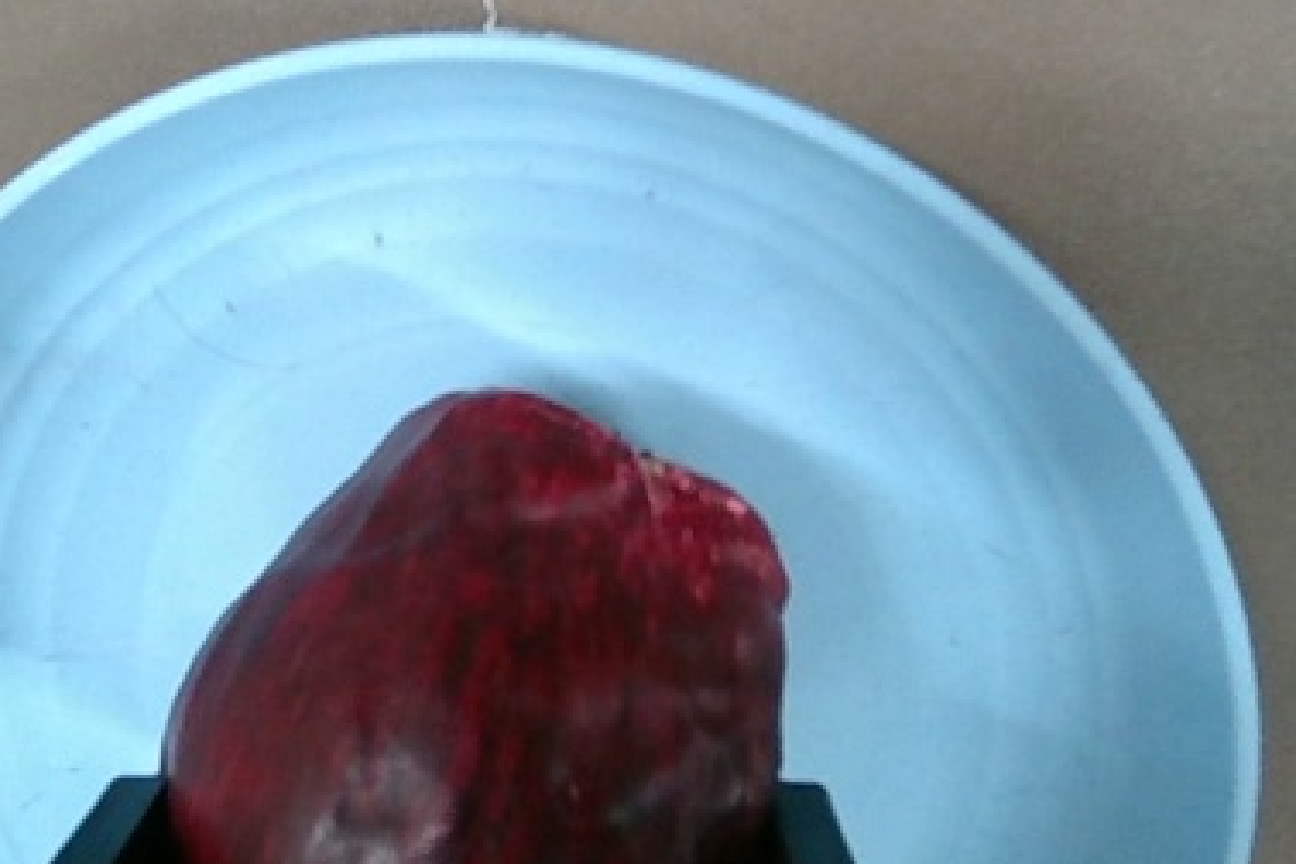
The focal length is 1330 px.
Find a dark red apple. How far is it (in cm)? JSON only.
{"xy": [474, 742], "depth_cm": 12.2}
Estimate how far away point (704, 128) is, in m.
0.16
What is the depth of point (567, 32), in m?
0.18
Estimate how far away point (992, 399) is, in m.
0.17
